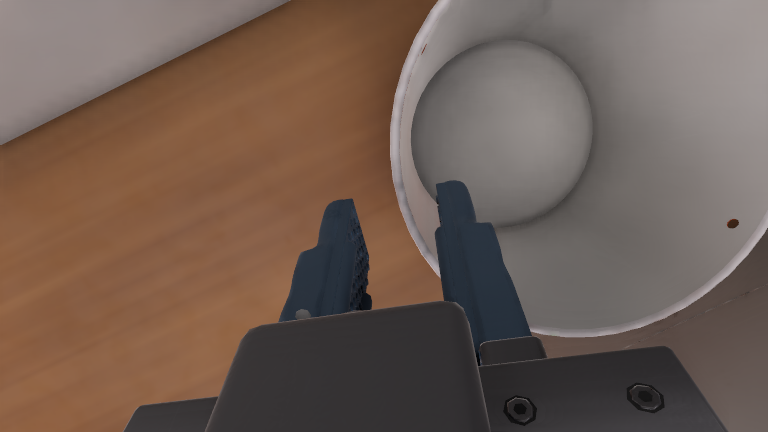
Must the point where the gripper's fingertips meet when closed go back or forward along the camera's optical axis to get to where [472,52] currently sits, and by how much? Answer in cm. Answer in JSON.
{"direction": "forward", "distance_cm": 13.3}

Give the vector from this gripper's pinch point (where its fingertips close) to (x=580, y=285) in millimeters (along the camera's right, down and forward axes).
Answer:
(102, 36, 72)

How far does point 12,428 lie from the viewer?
33.6 centimetres

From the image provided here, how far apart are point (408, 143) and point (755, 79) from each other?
0.170 m

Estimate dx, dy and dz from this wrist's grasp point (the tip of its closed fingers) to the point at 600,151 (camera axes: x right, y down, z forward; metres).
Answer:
(0.147, -0.048, 0.140)

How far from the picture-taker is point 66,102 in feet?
0.896

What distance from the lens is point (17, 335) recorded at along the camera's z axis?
0.321m

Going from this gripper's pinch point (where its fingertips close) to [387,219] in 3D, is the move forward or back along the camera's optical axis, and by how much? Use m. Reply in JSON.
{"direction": "forward", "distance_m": 0.160}

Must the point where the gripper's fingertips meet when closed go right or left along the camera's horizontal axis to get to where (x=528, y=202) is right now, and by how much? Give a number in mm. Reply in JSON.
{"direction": "right", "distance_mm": 102}

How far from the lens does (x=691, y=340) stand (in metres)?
0.254

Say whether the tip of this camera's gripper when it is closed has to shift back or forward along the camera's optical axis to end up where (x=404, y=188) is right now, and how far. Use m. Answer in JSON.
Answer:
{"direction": "forward", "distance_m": 0.021}

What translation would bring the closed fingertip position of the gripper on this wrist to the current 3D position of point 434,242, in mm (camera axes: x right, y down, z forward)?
(19, 11, 48)

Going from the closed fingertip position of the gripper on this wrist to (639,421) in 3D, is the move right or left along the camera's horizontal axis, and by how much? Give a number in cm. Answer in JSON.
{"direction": "right", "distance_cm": 2.9}

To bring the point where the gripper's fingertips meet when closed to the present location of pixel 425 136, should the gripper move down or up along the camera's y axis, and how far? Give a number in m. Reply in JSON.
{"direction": "up", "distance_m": 0.059}

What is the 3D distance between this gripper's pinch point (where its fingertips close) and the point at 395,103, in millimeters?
49

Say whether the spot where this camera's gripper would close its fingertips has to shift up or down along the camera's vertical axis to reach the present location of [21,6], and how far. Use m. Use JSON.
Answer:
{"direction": "up", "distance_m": 0.083}

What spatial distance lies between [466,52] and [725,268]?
7.71 inches

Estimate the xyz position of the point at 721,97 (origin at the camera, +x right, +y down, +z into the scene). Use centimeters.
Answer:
(16.9, -5.9, 21.0)

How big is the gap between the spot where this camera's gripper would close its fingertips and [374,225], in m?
0.161

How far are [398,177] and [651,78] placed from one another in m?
0.176
